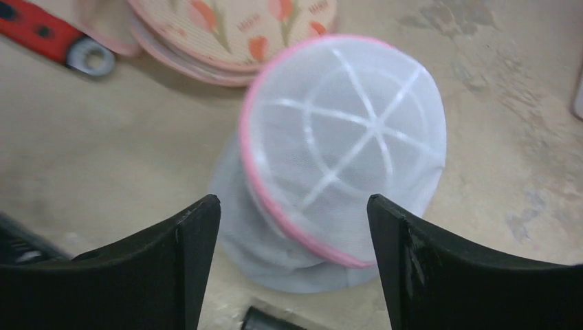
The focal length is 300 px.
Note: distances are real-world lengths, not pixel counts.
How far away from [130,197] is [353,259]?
19.5cm

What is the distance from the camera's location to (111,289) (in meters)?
0.063

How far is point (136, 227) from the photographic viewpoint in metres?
0.254

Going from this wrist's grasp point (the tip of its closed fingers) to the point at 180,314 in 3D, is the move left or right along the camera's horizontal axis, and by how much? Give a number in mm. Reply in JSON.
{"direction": "left", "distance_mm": 38}

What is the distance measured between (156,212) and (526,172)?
14.86 inches

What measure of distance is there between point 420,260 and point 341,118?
111mm

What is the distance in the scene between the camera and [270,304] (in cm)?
26.4

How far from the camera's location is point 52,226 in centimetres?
24.4

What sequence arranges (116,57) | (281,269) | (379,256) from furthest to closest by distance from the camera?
(116,57) > (281,269) > (379,256)

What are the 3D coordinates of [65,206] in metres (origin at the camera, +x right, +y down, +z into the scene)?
(-0.194, 0.031, 0.247)

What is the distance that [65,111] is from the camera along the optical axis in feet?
0.838

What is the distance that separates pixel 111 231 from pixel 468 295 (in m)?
0.270

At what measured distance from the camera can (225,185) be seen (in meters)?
0.256

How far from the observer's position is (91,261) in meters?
0.067

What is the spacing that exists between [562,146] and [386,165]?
0.282 metres

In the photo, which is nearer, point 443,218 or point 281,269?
point 281,269

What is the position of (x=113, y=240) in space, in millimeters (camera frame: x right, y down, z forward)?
(-155, 60, 250)

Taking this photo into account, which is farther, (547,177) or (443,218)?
(547,177)

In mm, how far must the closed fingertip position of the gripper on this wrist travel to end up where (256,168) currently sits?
33

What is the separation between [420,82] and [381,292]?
189mm

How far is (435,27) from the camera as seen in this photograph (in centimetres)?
32.3

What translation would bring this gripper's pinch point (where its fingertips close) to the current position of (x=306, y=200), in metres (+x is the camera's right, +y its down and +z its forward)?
(0.007, 0.002, 0.025)

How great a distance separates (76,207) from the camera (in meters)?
0.248

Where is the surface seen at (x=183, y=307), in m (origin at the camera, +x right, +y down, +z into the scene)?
(-0.039, 0.047, 0.102)

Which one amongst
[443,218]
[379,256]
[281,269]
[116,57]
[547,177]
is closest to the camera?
[379,256]

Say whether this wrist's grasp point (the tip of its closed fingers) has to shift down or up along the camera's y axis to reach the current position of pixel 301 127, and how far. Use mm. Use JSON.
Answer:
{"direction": "up", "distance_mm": 40}
